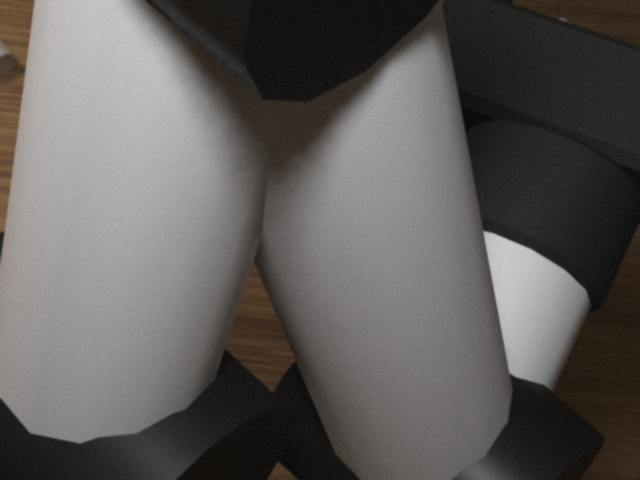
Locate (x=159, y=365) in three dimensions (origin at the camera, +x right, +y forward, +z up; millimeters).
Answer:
(-41, 382, -32)

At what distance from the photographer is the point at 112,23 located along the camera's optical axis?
0.299m

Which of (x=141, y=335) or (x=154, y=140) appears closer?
(x=154, y=140)

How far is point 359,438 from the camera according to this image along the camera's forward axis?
18.23 inches

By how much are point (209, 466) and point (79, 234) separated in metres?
0.097

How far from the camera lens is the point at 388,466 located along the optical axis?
0.474 metres

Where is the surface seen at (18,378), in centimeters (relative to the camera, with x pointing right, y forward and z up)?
(-8.0, 40.0, -3.7)

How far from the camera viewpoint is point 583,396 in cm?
148.9

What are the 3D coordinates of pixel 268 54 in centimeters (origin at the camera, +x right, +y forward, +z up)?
(-0.9, 27.0, 3.3)

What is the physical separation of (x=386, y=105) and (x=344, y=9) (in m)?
0.051

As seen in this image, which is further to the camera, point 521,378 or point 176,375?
point 521,378

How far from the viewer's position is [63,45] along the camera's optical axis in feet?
1.028

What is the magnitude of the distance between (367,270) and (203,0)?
0.424 feet

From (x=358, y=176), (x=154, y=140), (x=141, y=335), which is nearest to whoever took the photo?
(x=154, y=140)

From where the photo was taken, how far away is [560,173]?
52.2 centimetres

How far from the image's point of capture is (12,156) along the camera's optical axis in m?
0.708

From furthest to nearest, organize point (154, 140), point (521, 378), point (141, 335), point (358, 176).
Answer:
point (521, 378)
point (141, 335)
point (358, 176)
point (154, 140)

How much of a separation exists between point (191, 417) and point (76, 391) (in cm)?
3.5

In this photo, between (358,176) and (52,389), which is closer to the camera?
(358,176)

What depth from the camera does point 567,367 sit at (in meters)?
1.503

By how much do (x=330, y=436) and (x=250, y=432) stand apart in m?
0.068

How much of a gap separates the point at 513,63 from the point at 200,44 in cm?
28.3

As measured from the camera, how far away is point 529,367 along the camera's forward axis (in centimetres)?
51.3
